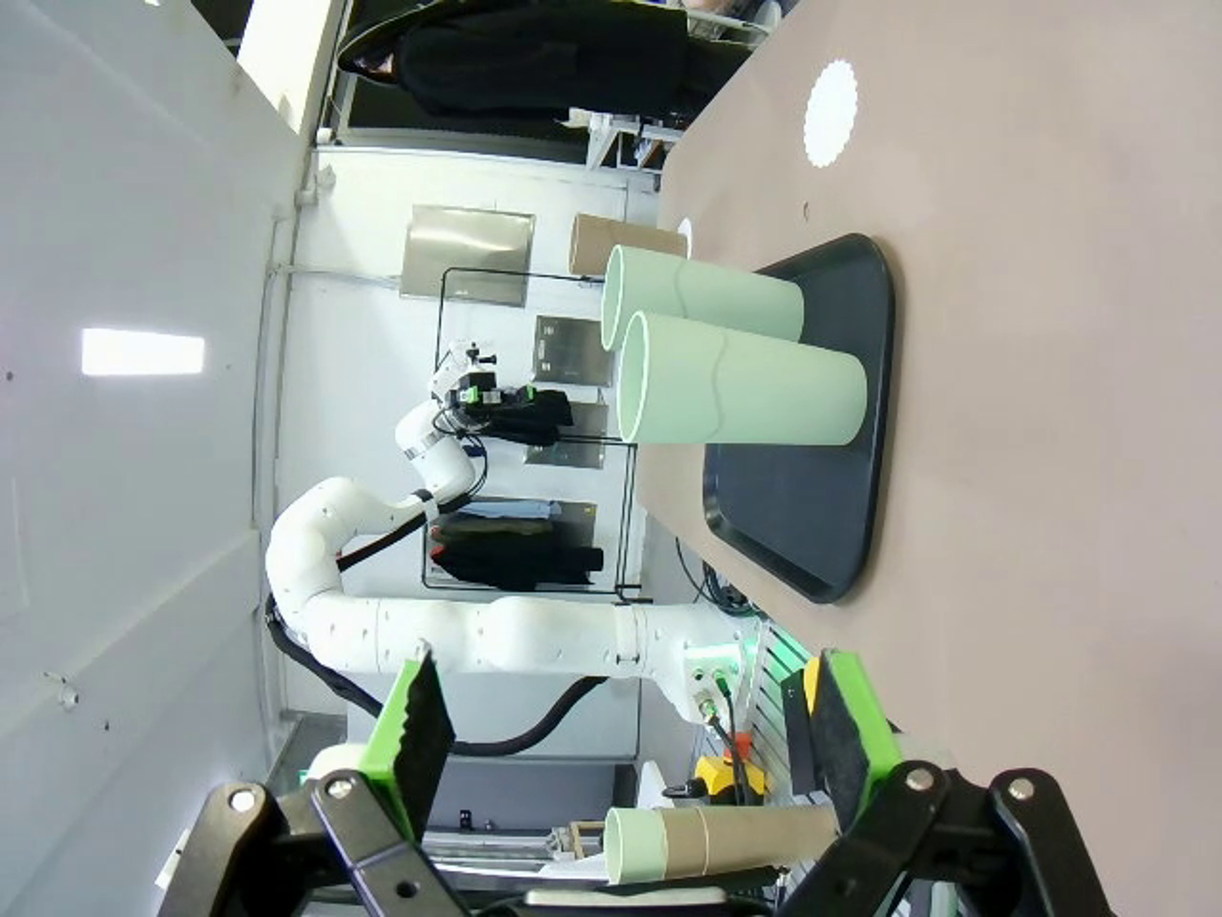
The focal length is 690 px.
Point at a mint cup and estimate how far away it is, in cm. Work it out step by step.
Pixel: (697, 383)
Edges: (741, 441), (742, 330)
Size in pixels = √((742 - 741)² + (441 - 330)²) = 111 px
Actual size ≈ 7.2 cm
Distance = focal length × actual size / size in pixels = 690 × 7.2 / 111 = 44.8 cm
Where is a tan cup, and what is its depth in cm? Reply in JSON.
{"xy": [587, 266], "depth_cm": 92.5}
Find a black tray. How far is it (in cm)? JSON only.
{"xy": [787, 505], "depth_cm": 56.6}
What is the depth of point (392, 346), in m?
4.157
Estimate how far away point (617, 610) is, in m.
0.985
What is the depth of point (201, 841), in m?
0.086
